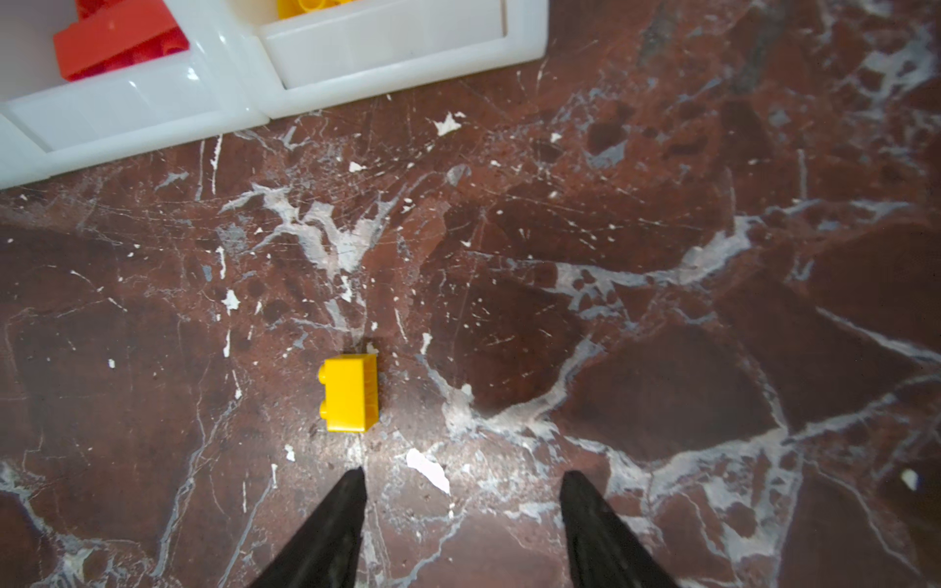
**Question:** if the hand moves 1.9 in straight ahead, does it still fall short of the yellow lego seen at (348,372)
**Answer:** yes

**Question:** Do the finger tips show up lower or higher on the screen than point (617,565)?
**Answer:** higher

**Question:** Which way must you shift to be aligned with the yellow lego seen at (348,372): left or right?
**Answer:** left

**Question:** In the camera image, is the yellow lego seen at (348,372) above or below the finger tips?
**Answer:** above

